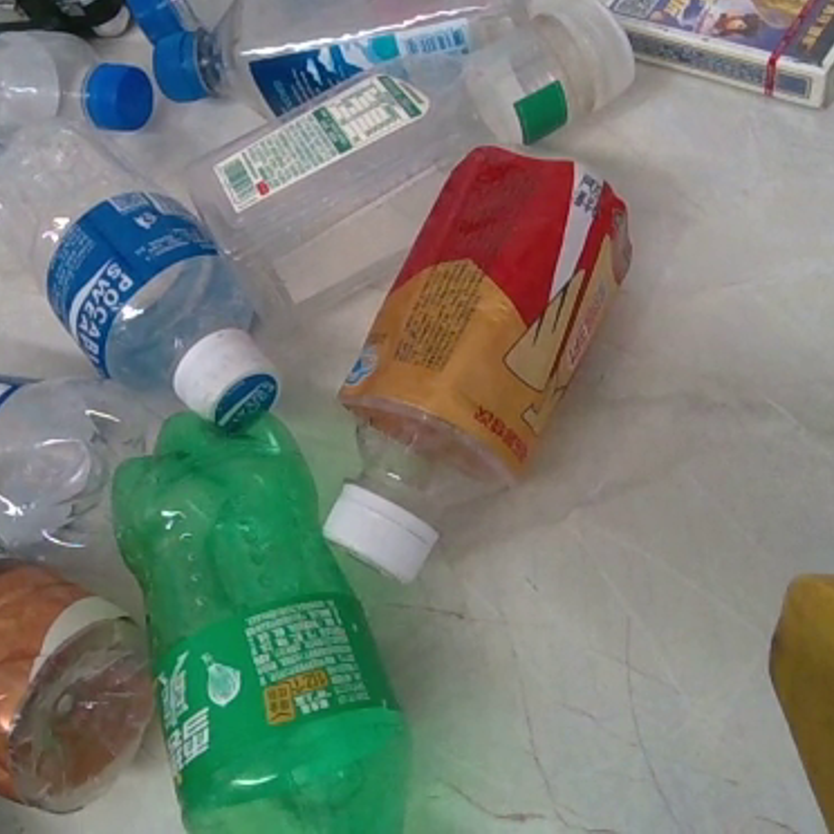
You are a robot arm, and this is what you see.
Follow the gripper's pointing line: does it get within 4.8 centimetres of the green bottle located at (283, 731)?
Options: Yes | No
No
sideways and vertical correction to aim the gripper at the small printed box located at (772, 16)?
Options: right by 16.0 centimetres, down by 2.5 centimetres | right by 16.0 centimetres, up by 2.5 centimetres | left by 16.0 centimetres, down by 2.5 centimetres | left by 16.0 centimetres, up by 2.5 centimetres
right by 16.0 centimetres, up by 2.5 centimetres
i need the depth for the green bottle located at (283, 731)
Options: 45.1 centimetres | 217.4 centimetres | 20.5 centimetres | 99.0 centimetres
20.5 centimetres
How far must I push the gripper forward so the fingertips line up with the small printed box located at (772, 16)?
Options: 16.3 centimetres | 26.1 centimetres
26.1 centimetres
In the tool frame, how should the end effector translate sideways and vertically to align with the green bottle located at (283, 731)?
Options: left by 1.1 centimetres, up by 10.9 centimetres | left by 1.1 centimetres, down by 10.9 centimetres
left by 1.1 centimetres, down by 10.9 centimetres
